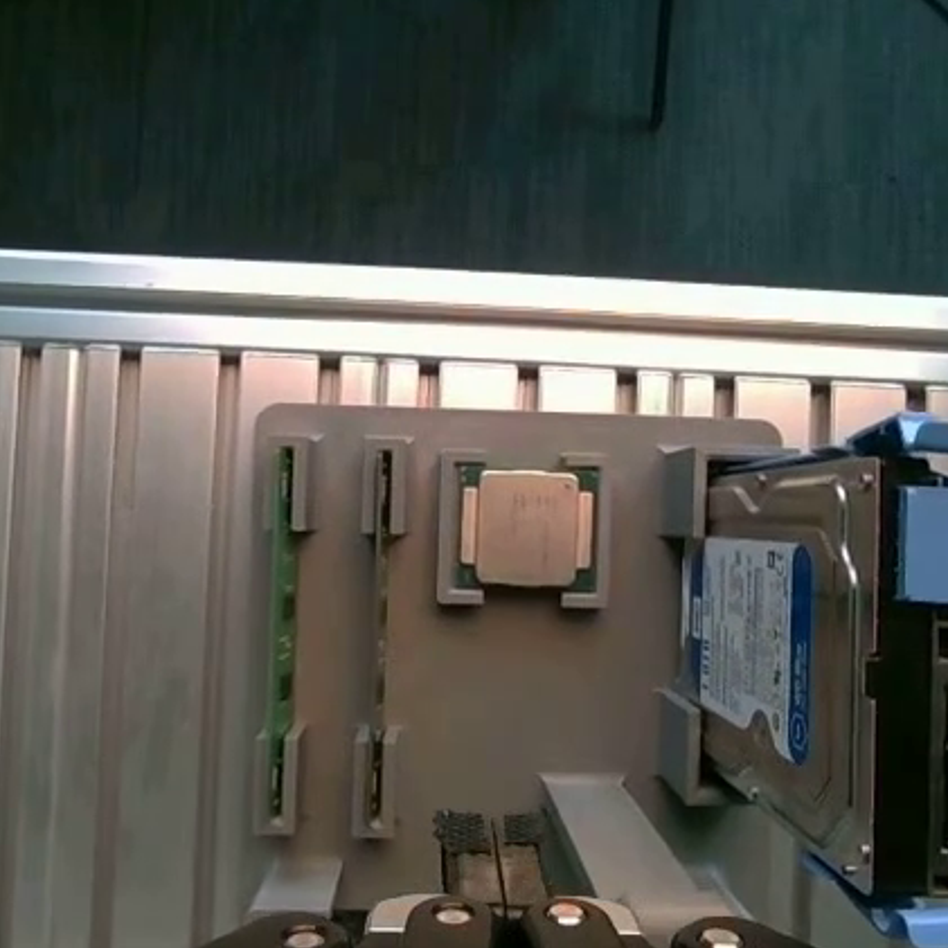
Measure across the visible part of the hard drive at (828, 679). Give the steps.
True span ~ 10.3 cm
Opposite edges: (817, 859), (844, 453)
Apparent span = sqrt((844 - 817)**2 + (859 - 453)**2) = 407 px
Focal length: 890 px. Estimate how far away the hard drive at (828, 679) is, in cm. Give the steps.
Depth = focal length * true span / apparent span = 890 * 10.3 / 407 = 22.5 cm
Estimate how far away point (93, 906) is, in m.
0.346
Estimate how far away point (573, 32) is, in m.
1.220
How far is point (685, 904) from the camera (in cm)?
21.5
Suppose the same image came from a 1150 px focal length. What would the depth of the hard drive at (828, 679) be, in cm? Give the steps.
Depth = focal length * true span / apparent span = 1150 * 10.3 / 407 = 29.1 cm
